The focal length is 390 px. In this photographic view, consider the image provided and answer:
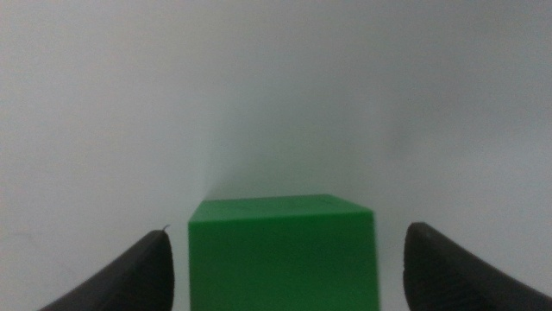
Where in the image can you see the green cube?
(285, 253)

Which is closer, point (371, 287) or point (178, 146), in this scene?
point (371, 287)

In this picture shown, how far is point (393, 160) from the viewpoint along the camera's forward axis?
168 millimetres

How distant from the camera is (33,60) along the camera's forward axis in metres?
0.154

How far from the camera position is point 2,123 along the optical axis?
0.500ft

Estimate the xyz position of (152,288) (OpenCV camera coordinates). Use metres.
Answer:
(-0.033, 0.033, 0.100)

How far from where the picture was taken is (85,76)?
0.156 metres

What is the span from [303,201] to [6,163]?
4.57 inches

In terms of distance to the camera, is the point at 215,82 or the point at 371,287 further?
the point at 215,82

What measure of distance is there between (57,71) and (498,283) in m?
0.164

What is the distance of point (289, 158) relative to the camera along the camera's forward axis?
0.164 metres

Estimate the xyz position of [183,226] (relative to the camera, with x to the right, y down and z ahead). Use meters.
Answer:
(-0.039, 0.028, 0.159)

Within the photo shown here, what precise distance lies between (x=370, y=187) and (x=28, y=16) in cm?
15.5

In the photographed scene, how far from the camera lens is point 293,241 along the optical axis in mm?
112

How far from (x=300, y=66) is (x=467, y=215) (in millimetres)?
97

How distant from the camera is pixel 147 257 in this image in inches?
3.83

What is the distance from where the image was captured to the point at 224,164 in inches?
6.33
